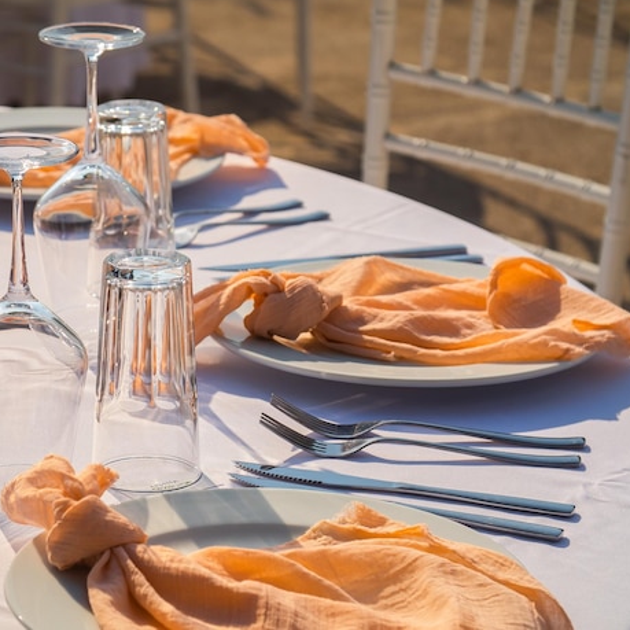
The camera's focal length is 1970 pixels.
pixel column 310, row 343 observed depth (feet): 4.6
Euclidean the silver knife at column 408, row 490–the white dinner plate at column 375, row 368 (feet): 0.5
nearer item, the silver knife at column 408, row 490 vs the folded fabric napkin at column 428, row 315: silver knife
